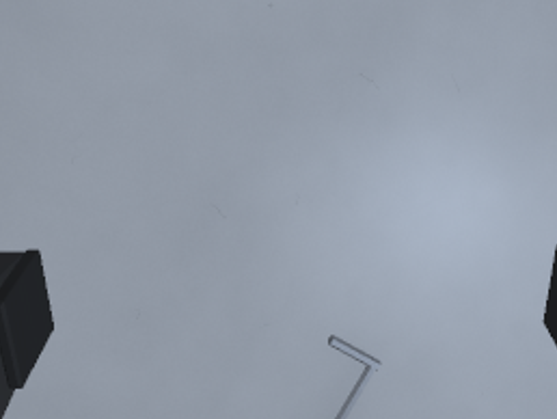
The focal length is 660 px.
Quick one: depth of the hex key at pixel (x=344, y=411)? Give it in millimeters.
Maybe 214 millimeters.
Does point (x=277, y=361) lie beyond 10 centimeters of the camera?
yep
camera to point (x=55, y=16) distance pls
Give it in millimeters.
It's about 175 millimeters away.
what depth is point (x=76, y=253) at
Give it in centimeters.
The camera is 18.8 centimeters from point (x=76, y=253).
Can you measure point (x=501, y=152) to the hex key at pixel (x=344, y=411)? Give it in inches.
About 3.9 inches apart.
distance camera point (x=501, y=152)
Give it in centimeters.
21.4 centimeters.
